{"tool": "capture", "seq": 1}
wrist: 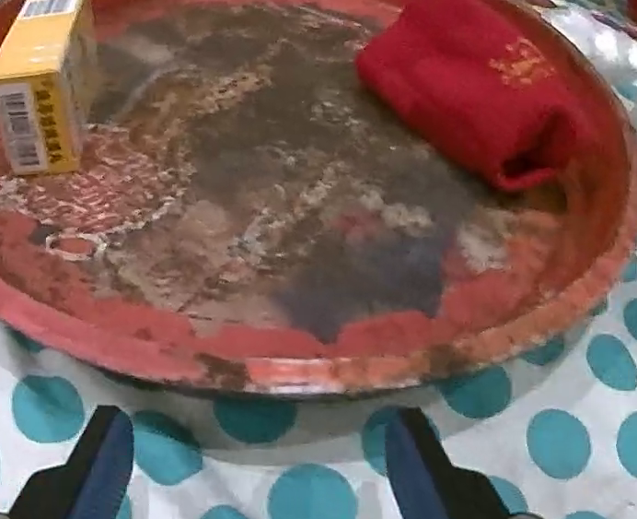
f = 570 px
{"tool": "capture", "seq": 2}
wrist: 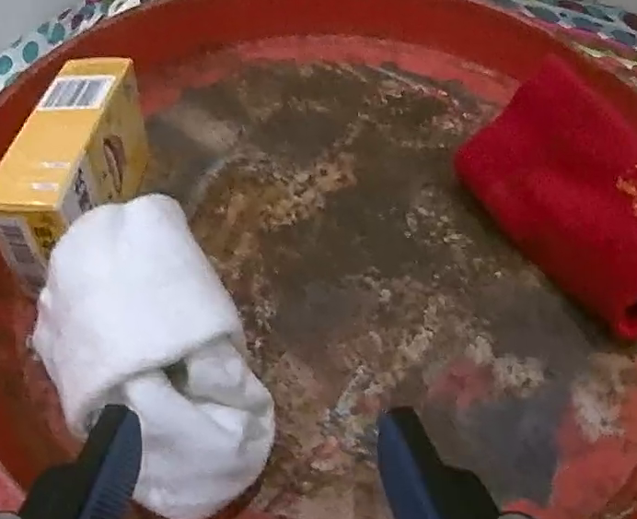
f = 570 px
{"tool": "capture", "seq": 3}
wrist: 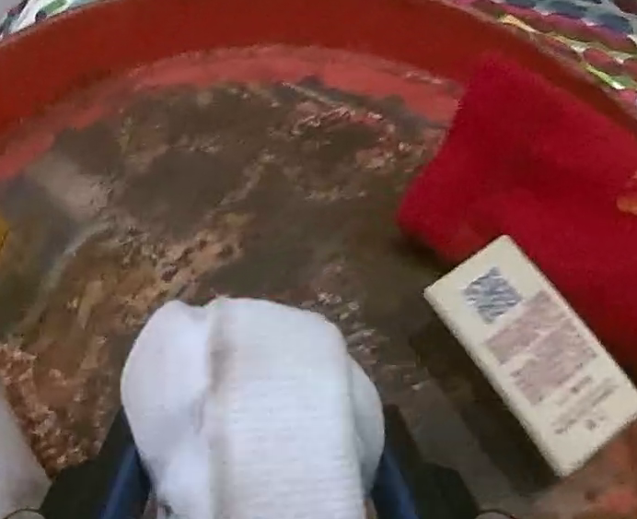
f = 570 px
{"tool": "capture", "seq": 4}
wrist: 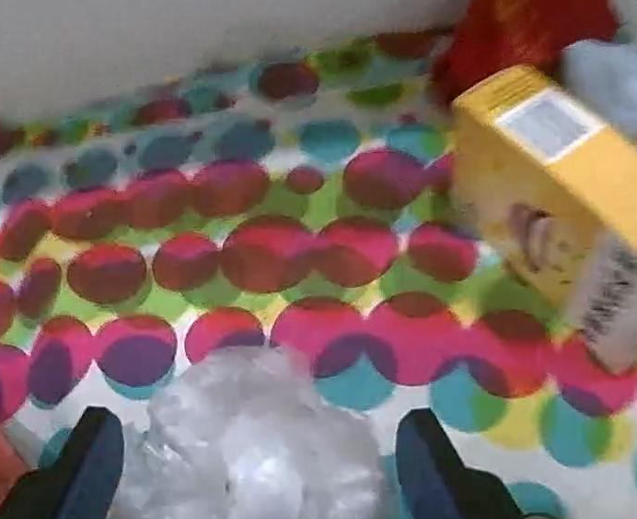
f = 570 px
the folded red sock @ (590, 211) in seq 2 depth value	185 millimetres
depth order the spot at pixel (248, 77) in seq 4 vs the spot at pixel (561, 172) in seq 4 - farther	the spot at pixel (248, 77) in seq 4
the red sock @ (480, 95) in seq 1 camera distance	218 millimetres
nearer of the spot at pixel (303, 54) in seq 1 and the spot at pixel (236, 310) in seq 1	the spot at pixel (236, 310) in seq 1
